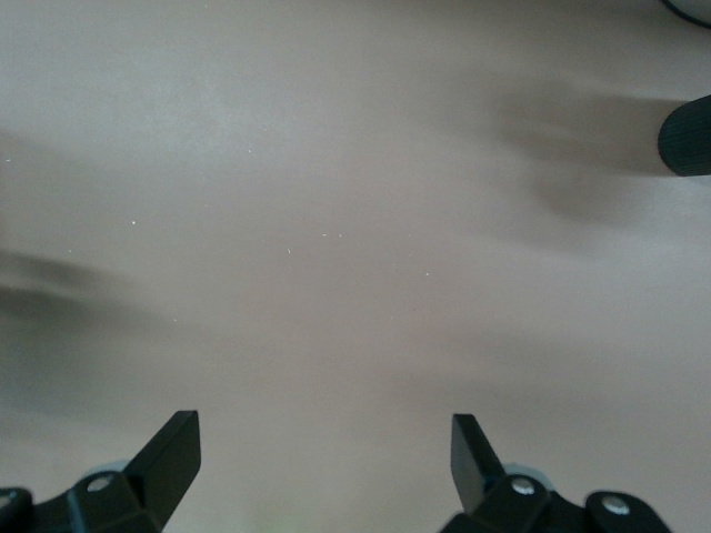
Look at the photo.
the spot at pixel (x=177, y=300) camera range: 23.9 in
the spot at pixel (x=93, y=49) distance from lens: 21.9 in
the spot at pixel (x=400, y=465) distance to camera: 25.1 in
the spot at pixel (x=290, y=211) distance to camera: 23.0 in
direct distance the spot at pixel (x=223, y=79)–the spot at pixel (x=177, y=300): 12.1 in
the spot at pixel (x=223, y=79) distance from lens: 22.0 in
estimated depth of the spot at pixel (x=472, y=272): 23.2 in
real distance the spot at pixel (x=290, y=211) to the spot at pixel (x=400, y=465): 16.0 in
